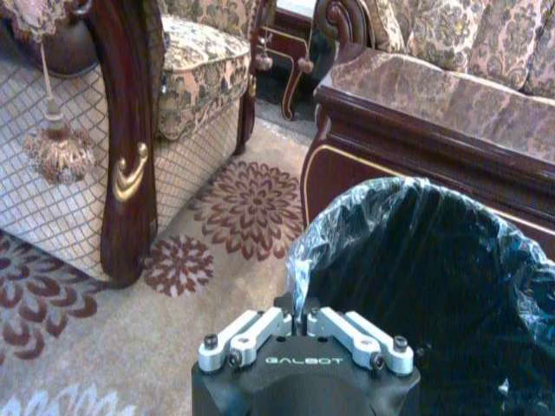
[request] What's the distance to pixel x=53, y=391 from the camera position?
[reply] 0.592 m.
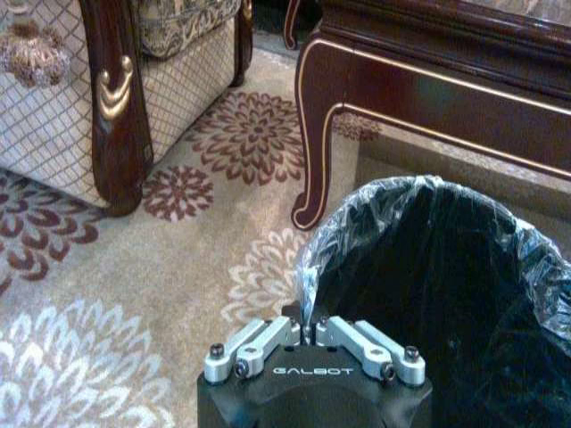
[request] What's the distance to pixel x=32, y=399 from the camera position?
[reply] 0.517 m.
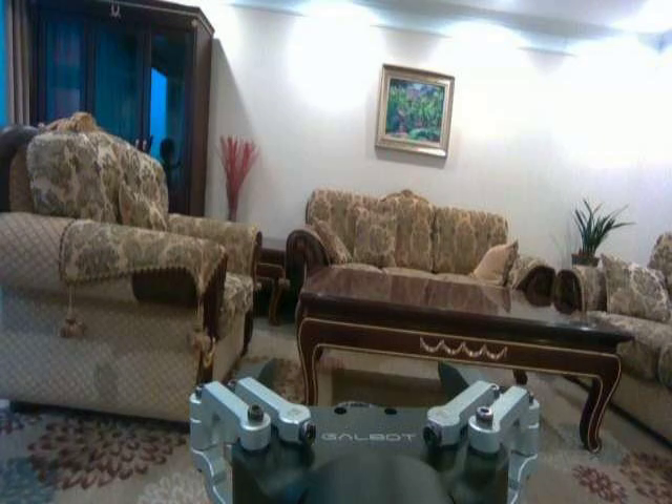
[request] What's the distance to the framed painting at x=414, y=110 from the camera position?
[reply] 3.686 m.
